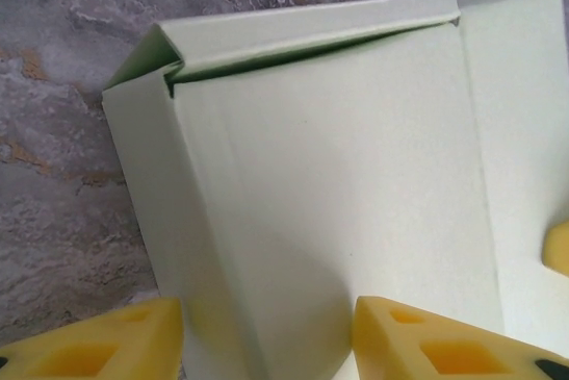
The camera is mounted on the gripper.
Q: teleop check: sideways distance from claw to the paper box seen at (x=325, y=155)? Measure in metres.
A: Right: 0.012 metres
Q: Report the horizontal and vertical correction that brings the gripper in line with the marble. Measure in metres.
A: Left: 0.051 metres and up: 0.066 metres
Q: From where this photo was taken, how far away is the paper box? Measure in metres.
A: 0.090 metres
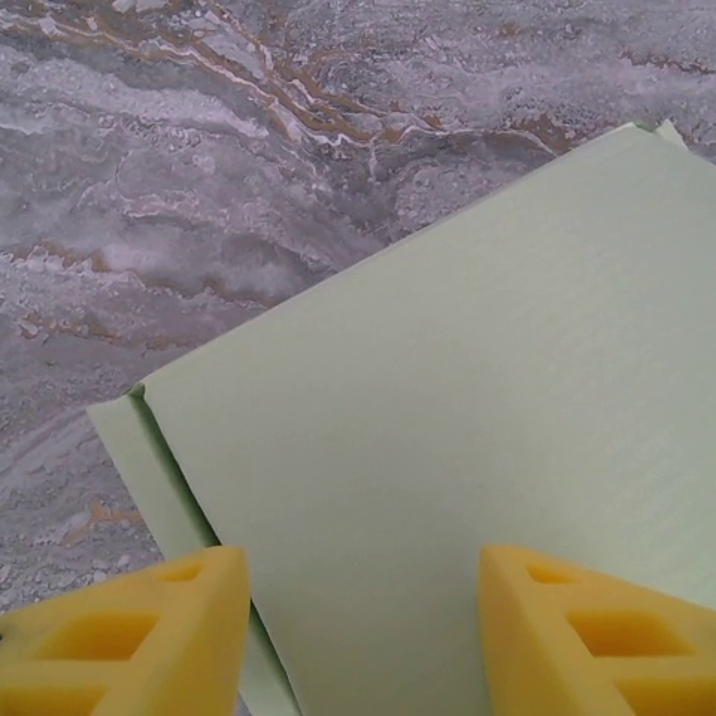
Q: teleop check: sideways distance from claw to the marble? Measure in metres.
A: Left: 0.073 metres
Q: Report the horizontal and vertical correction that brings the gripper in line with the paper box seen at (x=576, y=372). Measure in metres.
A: Right: 0.042 metres and up: 0.020 metres
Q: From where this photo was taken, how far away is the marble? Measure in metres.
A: 0.169 metres
